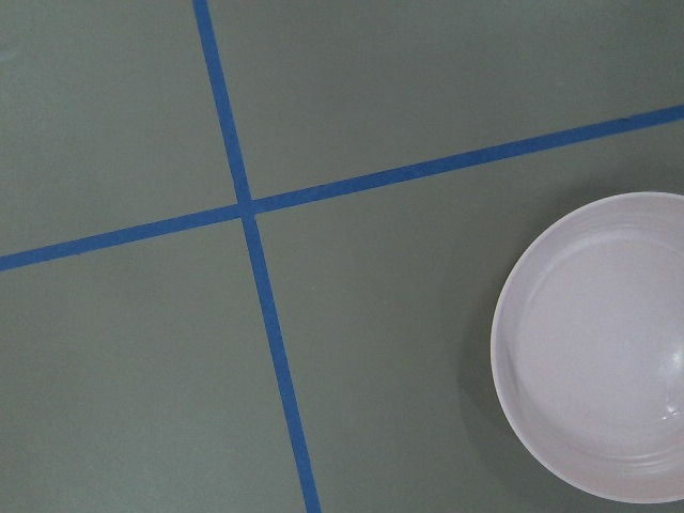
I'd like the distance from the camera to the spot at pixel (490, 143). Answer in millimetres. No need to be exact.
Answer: 341
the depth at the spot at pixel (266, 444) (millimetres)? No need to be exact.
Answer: 351
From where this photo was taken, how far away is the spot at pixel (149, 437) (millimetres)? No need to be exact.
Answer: 353
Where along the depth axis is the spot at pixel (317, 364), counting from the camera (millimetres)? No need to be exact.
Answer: 348
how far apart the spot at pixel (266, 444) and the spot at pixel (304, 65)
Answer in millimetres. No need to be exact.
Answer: 266
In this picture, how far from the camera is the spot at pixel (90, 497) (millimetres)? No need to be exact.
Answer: 355
